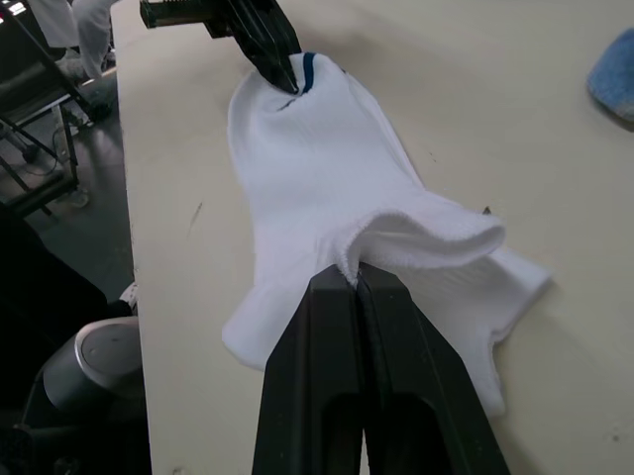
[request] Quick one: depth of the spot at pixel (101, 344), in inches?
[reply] roughly 12.7 inches
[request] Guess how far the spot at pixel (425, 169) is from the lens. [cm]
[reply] roughly 19.1 centimeters
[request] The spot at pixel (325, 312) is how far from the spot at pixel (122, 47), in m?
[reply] roughly 0.497 meters
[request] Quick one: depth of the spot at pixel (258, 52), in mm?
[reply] roughly 236 millimeters
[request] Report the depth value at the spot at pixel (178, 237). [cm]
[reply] roughly 21.8 centimeters
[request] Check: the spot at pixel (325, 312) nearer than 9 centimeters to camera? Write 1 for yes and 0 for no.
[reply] 1
